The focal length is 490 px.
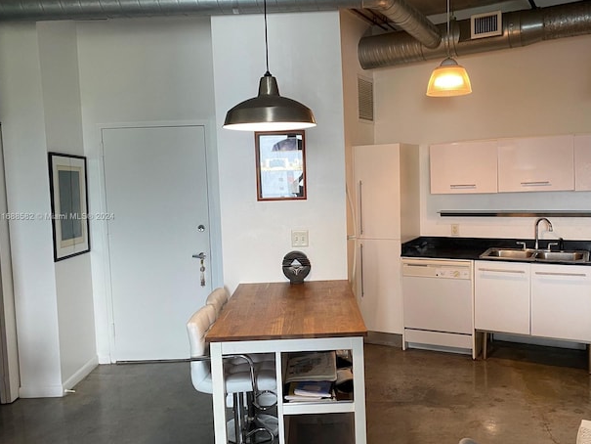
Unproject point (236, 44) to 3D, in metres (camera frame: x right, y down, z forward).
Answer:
(-0.40, -1.22, 3.40)

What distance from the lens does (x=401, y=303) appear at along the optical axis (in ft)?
15.0

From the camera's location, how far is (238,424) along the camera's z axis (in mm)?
2866

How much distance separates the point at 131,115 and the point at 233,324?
259cm

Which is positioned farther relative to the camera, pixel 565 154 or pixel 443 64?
pixel 565 154

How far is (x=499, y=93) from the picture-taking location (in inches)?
180

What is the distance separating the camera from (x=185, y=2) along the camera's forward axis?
3205mm

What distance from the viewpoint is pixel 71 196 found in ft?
13.7

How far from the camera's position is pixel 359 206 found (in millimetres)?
4667

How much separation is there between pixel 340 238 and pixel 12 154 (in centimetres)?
256

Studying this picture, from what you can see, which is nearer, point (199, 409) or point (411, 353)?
point (199, 409)

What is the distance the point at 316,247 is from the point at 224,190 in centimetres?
76

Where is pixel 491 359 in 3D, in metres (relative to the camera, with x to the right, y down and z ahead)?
(1.71, 1.20, 4.30)

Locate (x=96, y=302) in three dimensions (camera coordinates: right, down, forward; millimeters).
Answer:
(-1803, 729, 4504)

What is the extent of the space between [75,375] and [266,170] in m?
2.39

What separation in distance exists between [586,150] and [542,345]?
5.95ft

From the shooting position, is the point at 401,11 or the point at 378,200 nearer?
the point at 401,11

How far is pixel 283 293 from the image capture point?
3.14 m

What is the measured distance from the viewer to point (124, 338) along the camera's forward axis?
4527 millimetres

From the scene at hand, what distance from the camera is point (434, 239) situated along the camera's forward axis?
16.3 feet

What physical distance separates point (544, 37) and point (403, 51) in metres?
1.17
